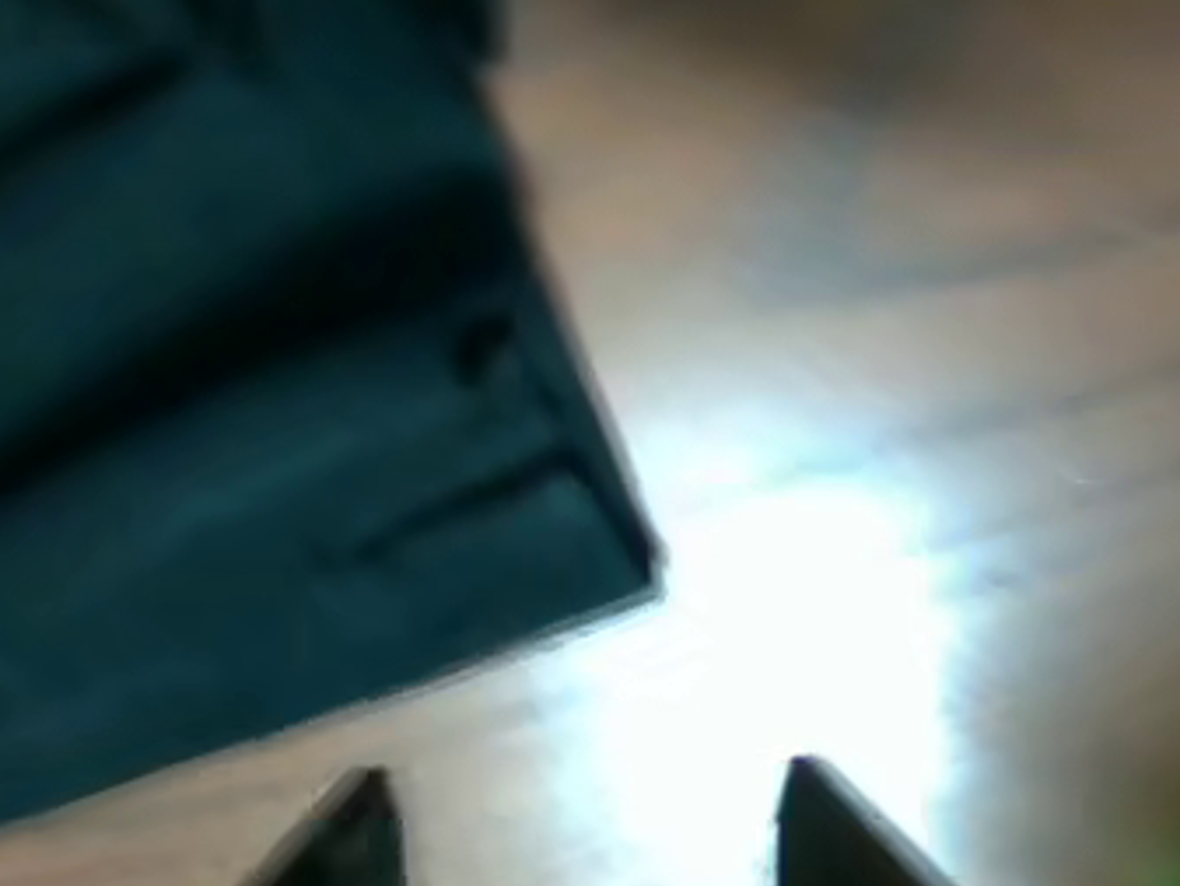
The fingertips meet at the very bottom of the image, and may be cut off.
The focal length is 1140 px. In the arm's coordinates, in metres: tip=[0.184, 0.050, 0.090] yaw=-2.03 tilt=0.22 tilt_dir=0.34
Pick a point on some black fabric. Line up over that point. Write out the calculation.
Black fabric: at (43, 453)
Going straight down, the gripper lands at: (681, 477)
Error right in the picture ≈ -0.116 m
Error up in the picture ≈ 0.000 m
Picture right, in the arm's axes = (cos(yaw), sin(yaw)) = (cos(-2.03), sin(-2.03)) = (-0.443, -0.896)
Picture up, in the arm's axes = (-sin(yaw), cos(yaw)) = (0.896, -0.443)
Move = error right * picture right + error up * picture up = -0.116 * (-0.443, -0.896) + 0.000 * (0.896, -0.443) = (0.051, 0.104) m
New position = tip + move = (0.184, 0.050) + (0.051, 0.104) = (0.235, 0.154) m
Distance to move = sqrt(0.051^2 + 0.104^2) = 0.116 m
Lined up to begin with (within 0.02 m)? 0.116 >= 0.02, so no
